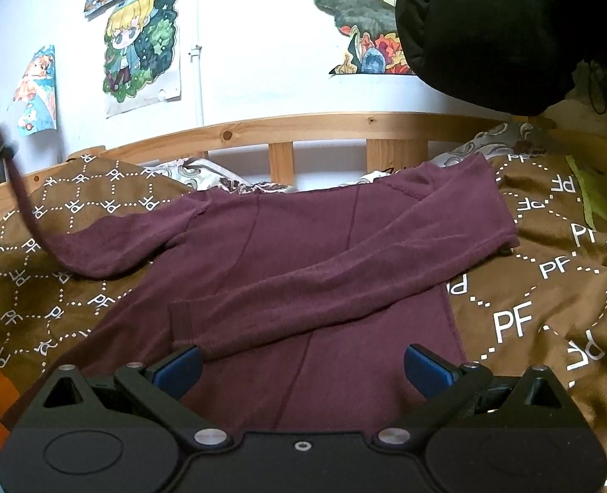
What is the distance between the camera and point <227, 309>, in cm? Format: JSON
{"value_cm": 26.3}
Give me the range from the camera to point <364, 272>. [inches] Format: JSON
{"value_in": 11.5}
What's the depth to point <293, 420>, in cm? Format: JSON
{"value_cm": 17.5}
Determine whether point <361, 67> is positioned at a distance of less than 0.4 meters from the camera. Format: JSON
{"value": false}
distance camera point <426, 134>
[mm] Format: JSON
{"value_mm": 539}
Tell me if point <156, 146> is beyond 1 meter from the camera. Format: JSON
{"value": false}
